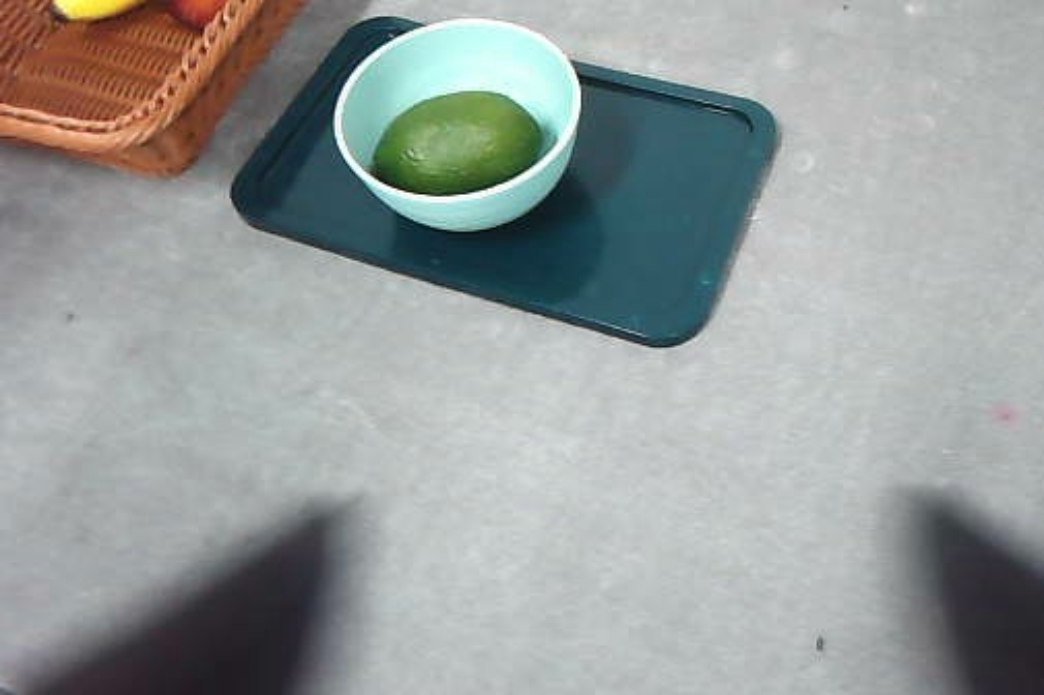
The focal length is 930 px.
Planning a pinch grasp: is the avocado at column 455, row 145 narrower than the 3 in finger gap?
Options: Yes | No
Yes

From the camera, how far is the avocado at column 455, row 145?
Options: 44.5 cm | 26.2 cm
44.5 cm

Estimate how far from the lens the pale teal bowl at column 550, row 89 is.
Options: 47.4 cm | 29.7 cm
47.4 cm

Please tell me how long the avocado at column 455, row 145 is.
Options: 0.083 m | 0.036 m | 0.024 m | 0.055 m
0.083 m

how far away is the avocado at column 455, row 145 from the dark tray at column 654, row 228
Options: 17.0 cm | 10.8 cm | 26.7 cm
10.8 cm

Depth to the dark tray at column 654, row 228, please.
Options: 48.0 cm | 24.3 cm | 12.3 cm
48.0 cm

